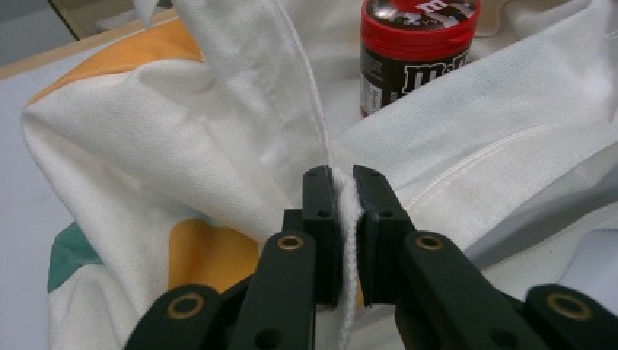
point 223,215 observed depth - 0.126 m
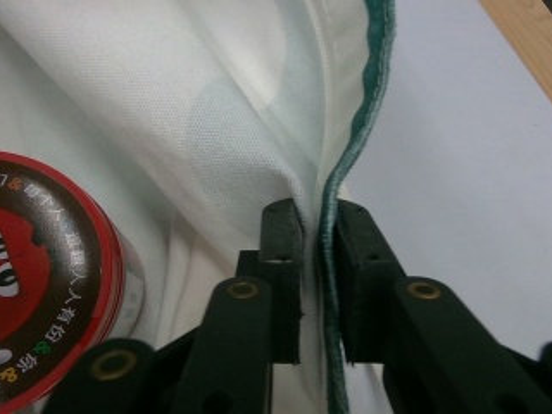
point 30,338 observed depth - 0.084 m
